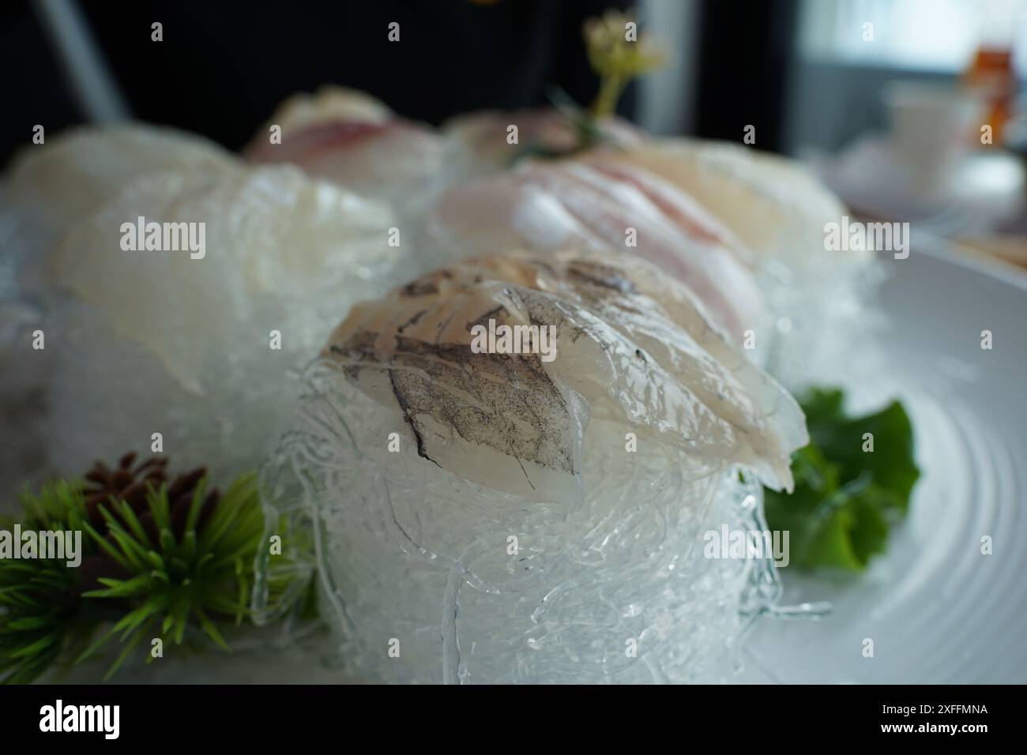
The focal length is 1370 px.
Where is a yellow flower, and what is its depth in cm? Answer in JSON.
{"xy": [617, 55], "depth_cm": 36.5}
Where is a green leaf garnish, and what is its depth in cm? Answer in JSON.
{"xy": [844, 484], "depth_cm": 25.9}
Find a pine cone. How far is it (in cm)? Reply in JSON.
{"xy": [137, 501], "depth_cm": 21.7}
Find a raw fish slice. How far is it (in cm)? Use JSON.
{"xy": [586, 374], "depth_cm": 18.9}
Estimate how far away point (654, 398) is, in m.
0.19
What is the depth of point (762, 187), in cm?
29.7
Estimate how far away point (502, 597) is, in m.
0.20
